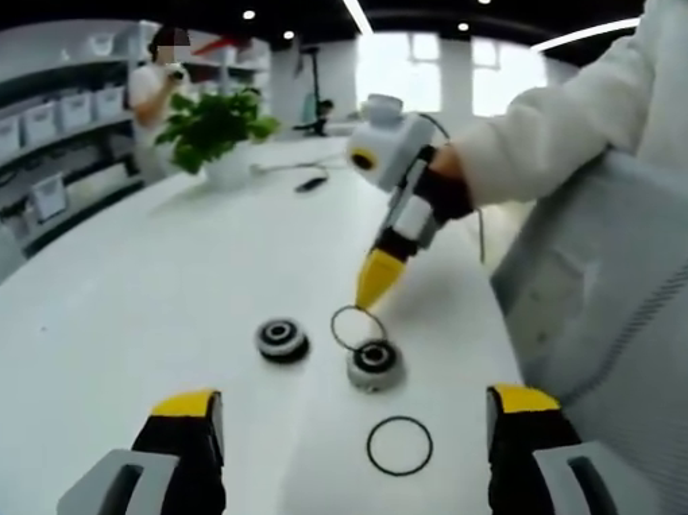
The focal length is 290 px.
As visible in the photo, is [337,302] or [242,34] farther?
[242,34]

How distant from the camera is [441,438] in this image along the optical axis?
0.15 meters

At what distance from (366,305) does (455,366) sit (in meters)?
0.09

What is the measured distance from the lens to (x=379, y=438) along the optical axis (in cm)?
15.9

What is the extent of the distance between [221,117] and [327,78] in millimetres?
4428

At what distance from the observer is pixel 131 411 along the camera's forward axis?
164 mm

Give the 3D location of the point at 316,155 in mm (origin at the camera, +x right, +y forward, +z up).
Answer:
(-113, 1103, 411)

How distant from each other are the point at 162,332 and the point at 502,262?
1.282 feet

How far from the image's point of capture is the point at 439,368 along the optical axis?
0.21m

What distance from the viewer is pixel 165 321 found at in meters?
0.27

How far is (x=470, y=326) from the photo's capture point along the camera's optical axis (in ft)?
0.80

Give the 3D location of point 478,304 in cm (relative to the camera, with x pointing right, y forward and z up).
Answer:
(13.7, 26.8, -4.8)

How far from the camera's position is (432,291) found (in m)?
0.29

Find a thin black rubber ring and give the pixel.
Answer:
[358, 325]

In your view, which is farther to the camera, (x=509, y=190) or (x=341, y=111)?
(x=341, y=111)

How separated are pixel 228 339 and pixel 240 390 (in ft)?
0.21

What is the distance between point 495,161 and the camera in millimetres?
221

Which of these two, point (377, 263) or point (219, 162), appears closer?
point (377, 263)
